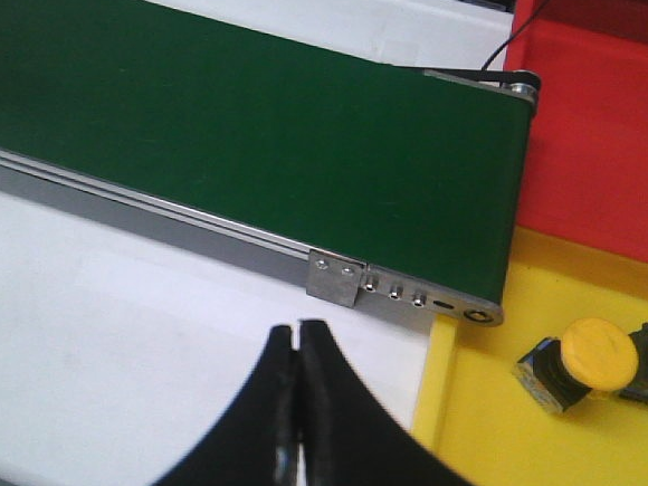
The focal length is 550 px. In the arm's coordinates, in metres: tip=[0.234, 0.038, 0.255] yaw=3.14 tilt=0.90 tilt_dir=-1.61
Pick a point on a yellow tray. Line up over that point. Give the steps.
Yellow tray: at (498, 442)
Where the gripper would land: (292, 483)
Error right in the image ≈ 0.125 m
Error up in the image ≈ 0.021 m
Image right, in the arm's axes = (cos(yaw), sin(yaw)) = (cos(3.14), sin(3.14)) = (-1.000, 0.002)
Image up, in the arm's axes = (-sin(yaw), cos(yaw)) = (-0.002, -1.000)
Move = error right × image right + error up × image up = 0.125 × (-1.000, 0.002) + 0.021 × (-0.002, -1.000) = (-0.125, -0.021) m
New position = tip + move = (0.234, 0.038) + (-0.125, -0.021) = (0.109, 0.017) m
Length of the move = √((-0.125)² + (-0.021)²) = 0.127 m
Lined up to begin with (within 0.02 m)? 0.127 ≥ 0.02, so no
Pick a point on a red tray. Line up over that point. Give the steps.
Red tray: at (593, 116)
Where the gripper would land: (292, 483)
Error right in the image ≈ 0.251 m
Error up in the image ≈ 0.268 m
Image right, in the arm's axes = (cos(yaw), sin(yaw)) = (cos(3.14), sin(3.14)) = (-1.000, 0.002)
Image up, in the arm's axes = (-sin(yaw), cos(yaw)) = (-0.002, -1.000)
Move = error right × image right + error up × image up = 0.251 × (-1.000, 0.002) + 0.268 × (-0.002, -1.000) = (-0.252, -0.267) m
New position = tip + move = (0.234, 0.038) + (-0.252, -0.267) = (-0.018, -0.229) m
Length of the move = √((-0.252)² + (-0.267)²) = 0.367 m
Lined up to begin with (within 0.02 m)? 0.367 ≥ 0.02, so no
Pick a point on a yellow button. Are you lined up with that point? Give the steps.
Yellow button: at (588, 365)
Where the gripper would land: (292, 483)
Error right in the image ≈ 0.151 m
Error up in the image ≈ 0.046 m
Image right, in the arm's axes = (cos(yaw), sin(yaw)) = (cos(3.14), sin(3.14)) = (-1.000, 0.002)
Image up, in the arm's axes = (-sin(yaw), cos(yaw)) = (-0.002, -1.000)
Move = error right × image right + error up × image up = 0.151 × (-1.000, 0.002) + 0.046 × (-0.002, -1.000) = (-0.151, -0.046) m
New position = tip + move = (0.234, 0.038) + (-0.151, -0.046) = (0.083, -0.008) m
Length of the move = √((-0.151)² + (-0.046)²) = 0.158 m
Lined up (within 0.02 m)? 0.158 ≥ 0.02, so no
